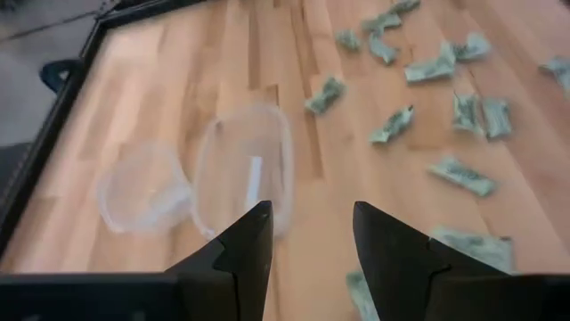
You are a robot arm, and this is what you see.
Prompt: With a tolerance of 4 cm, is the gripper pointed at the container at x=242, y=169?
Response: no

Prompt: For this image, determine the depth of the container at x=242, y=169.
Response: 33.4 cm

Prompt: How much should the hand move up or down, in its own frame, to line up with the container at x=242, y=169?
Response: down by 6.6 cm

